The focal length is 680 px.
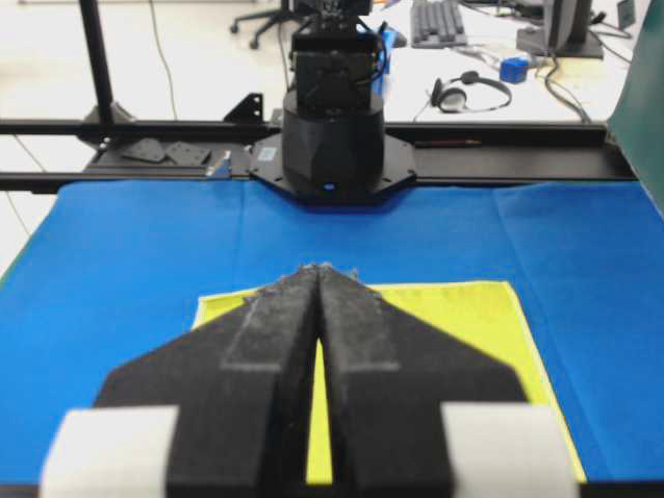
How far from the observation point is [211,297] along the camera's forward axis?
0.580 m

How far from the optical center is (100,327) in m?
0.564

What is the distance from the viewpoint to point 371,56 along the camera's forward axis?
2.082 ft

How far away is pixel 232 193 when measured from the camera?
2.399 feet

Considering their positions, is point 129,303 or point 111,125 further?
point 111,125

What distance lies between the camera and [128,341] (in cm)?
55.1

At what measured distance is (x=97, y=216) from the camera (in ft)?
2.274

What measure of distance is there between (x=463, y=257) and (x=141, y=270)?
0.986 ft

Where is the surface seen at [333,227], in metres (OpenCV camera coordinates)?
(0.002, -0.021, 0.678)

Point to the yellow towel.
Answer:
(458,323)

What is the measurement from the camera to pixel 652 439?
489 mm

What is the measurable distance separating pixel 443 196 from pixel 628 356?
0.262 m

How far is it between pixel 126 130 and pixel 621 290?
0.609 metres

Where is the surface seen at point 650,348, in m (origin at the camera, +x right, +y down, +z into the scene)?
(0.262, 0.082, 0.556)

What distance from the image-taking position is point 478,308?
22.51 inches

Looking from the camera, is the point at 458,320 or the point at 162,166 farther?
the point at 162,166

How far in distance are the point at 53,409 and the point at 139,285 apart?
14.2 cm

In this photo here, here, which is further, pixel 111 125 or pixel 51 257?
pixel 111 125
